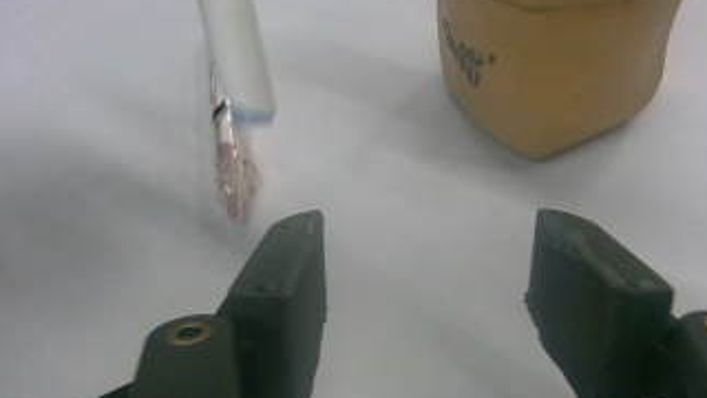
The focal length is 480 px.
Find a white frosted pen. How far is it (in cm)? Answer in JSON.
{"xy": [228, 12], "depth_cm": 26.4}
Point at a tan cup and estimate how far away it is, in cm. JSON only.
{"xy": [553, 49], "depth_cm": 13.5}
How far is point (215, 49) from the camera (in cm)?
23.5
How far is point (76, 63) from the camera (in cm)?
26.4
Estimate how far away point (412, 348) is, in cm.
14.2
